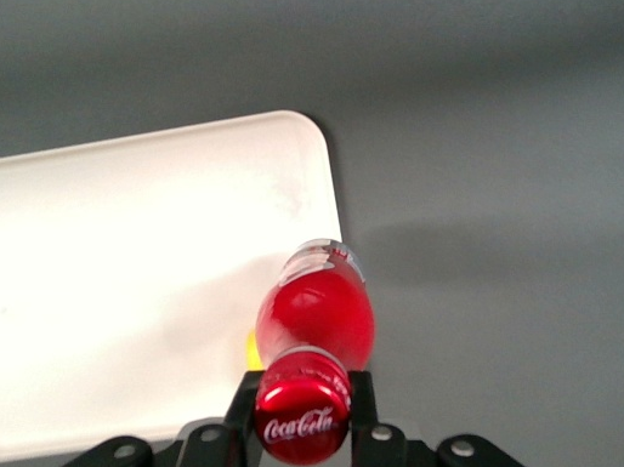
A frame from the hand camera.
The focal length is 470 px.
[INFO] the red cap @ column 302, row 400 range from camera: 12 centimetres
